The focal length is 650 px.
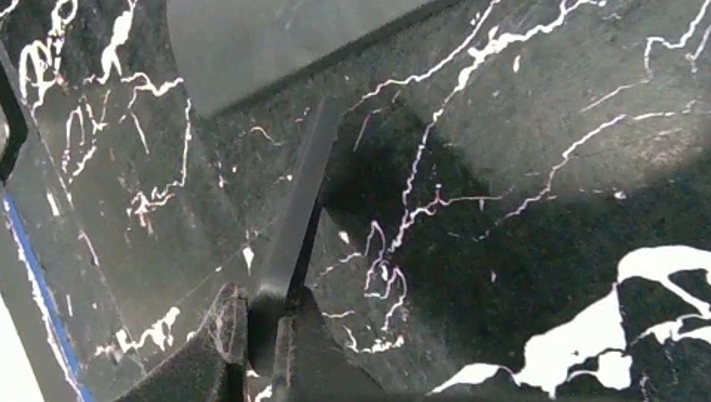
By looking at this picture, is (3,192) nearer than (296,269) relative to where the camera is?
No

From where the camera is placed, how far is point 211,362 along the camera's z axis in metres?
0.093

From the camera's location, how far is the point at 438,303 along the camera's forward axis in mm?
158

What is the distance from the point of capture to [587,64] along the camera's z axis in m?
0.126

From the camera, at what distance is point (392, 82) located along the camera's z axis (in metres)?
0.156

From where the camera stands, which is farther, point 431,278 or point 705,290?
point 431,278

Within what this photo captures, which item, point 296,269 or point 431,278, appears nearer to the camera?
point 296,269

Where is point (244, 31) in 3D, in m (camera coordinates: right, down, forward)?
(-0.029, -0.044, 0.168)

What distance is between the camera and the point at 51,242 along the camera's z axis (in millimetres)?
306

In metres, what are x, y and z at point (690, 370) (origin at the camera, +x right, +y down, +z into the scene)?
(0.062, 0.032, 0.124)

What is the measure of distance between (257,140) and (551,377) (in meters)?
0.104

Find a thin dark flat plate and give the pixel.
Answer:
(303, 180)

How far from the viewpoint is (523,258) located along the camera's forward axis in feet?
0.466

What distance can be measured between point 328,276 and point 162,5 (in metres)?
0.107

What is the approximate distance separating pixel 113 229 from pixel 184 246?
50 millimetres

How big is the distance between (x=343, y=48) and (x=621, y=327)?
85 millimetres

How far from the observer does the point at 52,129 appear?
0.918ft

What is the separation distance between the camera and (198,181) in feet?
0.704
